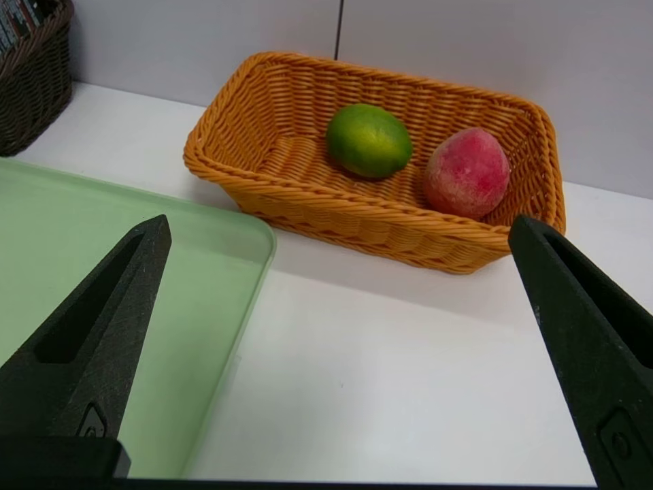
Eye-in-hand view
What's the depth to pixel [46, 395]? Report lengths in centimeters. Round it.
6
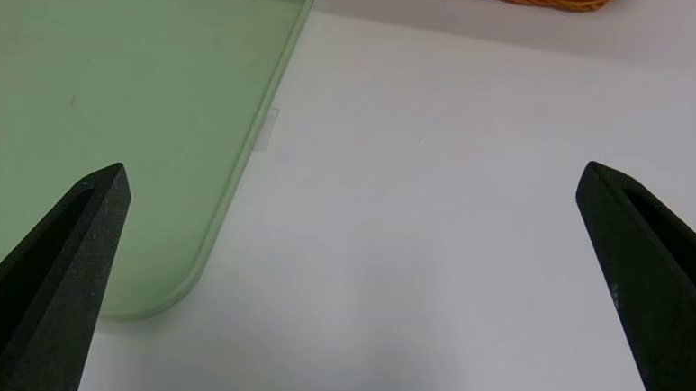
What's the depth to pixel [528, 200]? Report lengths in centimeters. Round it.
29
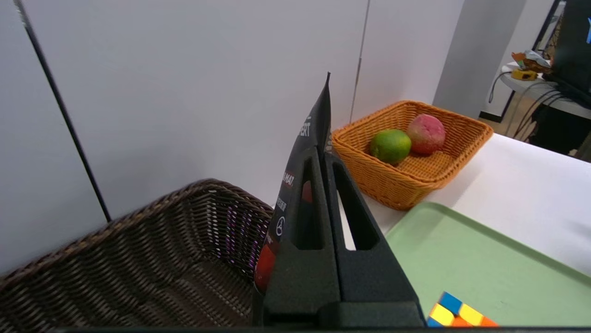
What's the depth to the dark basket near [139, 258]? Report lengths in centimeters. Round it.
31
